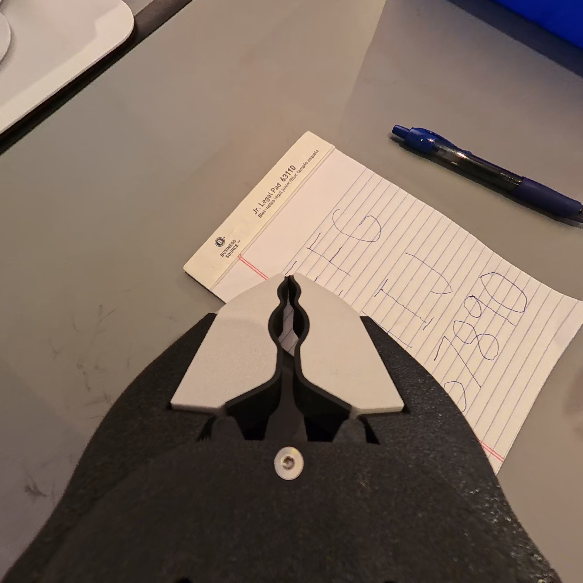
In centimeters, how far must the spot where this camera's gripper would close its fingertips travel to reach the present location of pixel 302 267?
1.3

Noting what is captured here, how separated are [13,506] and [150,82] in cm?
27.0

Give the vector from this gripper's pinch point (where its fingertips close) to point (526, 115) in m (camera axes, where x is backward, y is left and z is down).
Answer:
(-0.036, -0.175, -0.122)

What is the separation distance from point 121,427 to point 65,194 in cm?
17.5

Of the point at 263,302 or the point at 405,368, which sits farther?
the point at 263,302

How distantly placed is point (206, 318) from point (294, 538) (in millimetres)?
69

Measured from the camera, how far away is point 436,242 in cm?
15.7

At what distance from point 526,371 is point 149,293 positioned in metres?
0.225

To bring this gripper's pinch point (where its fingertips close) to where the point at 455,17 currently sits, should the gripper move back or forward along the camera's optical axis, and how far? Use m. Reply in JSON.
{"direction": "forward", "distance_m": 0.056}

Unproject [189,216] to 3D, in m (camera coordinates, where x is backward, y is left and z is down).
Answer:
(-0.158, 0.066, -0.048)

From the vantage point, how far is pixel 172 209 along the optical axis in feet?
0.521

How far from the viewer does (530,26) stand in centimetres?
20.0

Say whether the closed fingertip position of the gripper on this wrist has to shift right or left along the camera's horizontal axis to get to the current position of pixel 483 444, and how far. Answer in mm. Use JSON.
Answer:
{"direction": "right", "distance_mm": 105}

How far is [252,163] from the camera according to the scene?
6.59 inches

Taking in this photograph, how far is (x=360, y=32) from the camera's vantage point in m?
0.195

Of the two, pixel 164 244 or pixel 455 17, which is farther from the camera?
pixel 455 17

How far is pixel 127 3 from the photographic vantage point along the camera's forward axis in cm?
19.6

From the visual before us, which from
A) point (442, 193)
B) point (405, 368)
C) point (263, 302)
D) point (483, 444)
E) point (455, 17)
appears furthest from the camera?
point (455, 17)

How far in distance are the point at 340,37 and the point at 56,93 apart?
21.7 cm

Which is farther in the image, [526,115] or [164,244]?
[526,115]

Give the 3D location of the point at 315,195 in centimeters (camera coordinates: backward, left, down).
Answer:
(-16.3, -1.6, -6.4)

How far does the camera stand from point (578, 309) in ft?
0.489

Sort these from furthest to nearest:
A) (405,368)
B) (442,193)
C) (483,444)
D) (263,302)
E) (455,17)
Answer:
(455,17), (442,193), (483,444), (263,302), (405,368)

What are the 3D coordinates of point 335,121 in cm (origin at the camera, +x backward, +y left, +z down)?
(-17.6, -3.2, -12.3)

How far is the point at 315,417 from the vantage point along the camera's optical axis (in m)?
0.073

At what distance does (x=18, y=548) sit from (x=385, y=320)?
0.712ft

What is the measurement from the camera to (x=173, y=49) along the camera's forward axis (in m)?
0.187
